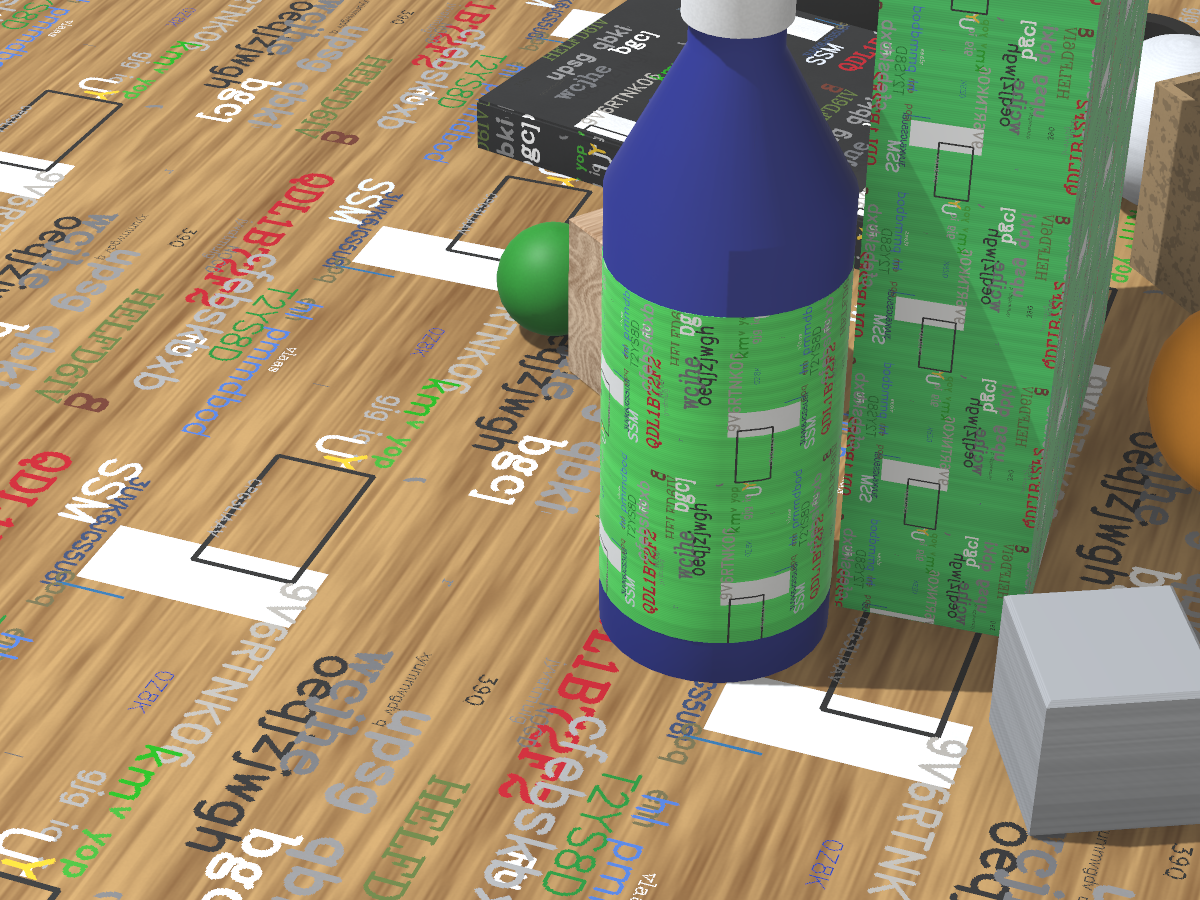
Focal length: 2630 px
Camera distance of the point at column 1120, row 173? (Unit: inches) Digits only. 34.4
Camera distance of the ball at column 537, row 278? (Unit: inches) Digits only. 35.4
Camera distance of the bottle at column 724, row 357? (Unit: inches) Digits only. 27.8
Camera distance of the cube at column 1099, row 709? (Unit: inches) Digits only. 27.2
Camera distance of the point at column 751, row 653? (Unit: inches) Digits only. 30.1
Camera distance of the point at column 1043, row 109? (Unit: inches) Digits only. 27.1
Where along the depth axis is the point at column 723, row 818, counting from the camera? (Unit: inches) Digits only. 28.4
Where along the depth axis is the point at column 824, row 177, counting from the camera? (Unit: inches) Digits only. 27.4
